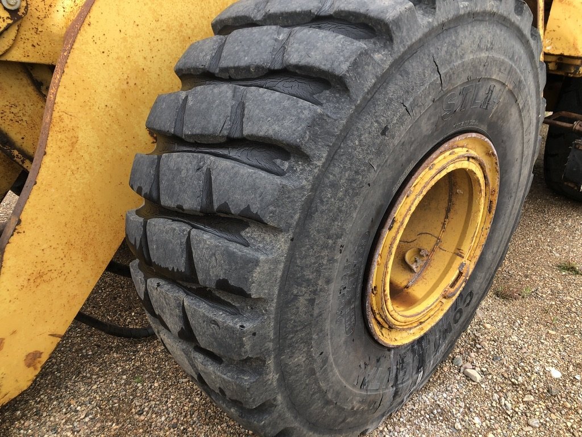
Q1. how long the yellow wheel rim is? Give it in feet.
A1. 2.5

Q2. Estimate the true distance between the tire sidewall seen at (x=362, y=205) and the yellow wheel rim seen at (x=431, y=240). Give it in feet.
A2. 2.1

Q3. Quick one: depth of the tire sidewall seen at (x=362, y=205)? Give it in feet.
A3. 4.3

